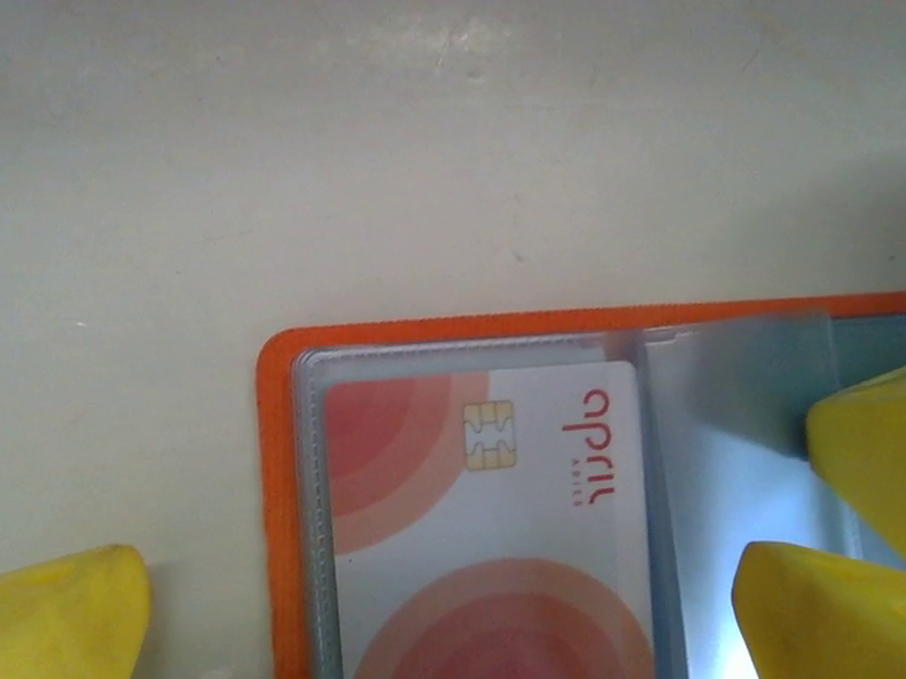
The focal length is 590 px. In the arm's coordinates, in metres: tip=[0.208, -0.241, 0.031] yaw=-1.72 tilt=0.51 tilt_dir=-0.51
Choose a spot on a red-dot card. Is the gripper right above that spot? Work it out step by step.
Red-dot card: at (490, 524)
Spot straight below the gripper: (432, 561)
Gap right in the image ≈ 0.010 m
Gap up in the image ≈ 0.006 m
Image right, in the arm's axes = (cos(yaw), sin(yaw)) = (cos(-1.72), sin(-1.72)) = (-0.149, -0.989)
Image up, in the arm's axes = (-sin(yaw), cos(yaw)) = (0.989, -0.149)
Move = gap right × image right + gap up × image up = 0.010 × (-0.149, -0.989) + 0.006 × (0.989, -0.149) = (0.004, -0.011) m
New position = tip + move = (0.208, -0.241) + (0.004, -0.011) = (0.212, -0.252) m
Distance to move = √(0.004² + (-0.011)²) = 0.012 m
Lined up (within 0.02 m)? 0.012 < 0.02, so yes
